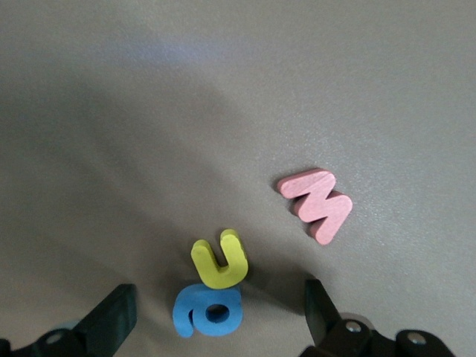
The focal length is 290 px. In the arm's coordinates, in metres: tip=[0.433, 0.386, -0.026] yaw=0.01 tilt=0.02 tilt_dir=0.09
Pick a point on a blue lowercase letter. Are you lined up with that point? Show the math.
Blue lowercase letter: pixel (210, 312)
Where the gripper would land: (220, 284)
Offset right in the image ≈ -0.004 m
Offset up in the image ≈ -0.004 m
Image right, in the arm's axes = (cos(yaw), sin(yaw)) = (cos(0.01), sin(0.01)) = (1.000, 0.010)
Image up, in the arm's axes = (-sin(yaw), cos(yaw)) = (-0.010, 1.000)
Move = offset right * image right + offset up * image up = -0.004 * (1.000, 0.010) + (-0.004) * (-0.010, 1.000) = (-0.004, -0.004) m
Goal = tip + move = (0.433, 0.386) + (-0.004, -0.004) = (0.429, 0.382) m
Length of the move = sqrt((-0.004)^2 + (-0.004)^2) = 0.006 m
Lined up (within 0.02 m)? 0.006 < 0.02, so yes
